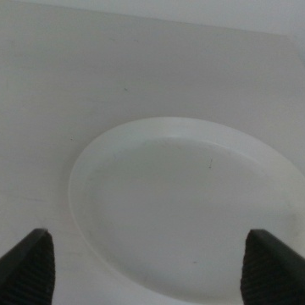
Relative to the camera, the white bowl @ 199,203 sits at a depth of 30.3 cm.
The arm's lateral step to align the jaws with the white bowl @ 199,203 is 4.6 cm right.
